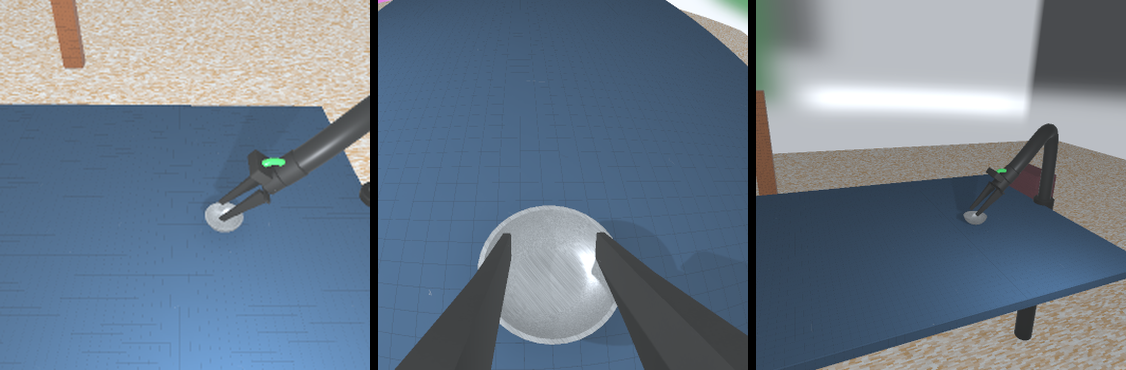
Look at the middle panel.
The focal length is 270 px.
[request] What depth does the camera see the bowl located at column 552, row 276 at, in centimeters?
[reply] About 17.2 centimeters.
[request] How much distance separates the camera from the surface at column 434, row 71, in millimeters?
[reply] Somewhere near 310 millimeters.
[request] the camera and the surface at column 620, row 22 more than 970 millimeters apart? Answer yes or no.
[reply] no
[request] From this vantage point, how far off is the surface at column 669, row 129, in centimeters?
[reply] 28.9 centimeters, roughly.
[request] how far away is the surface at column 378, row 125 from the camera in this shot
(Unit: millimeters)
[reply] Around 239 millimeters.
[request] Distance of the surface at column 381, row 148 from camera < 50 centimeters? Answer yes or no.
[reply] yes
